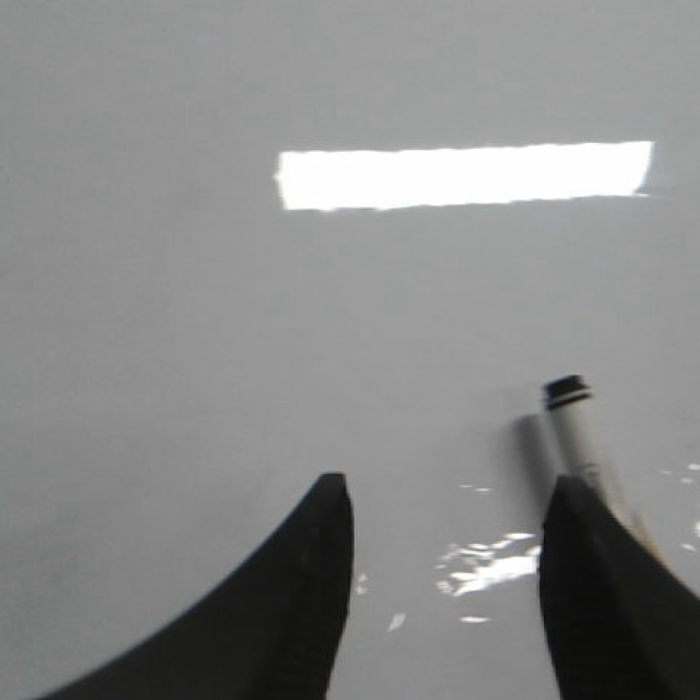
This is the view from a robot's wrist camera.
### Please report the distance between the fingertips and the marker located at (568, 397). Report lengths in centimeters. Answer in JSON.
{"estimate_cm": 12.7}

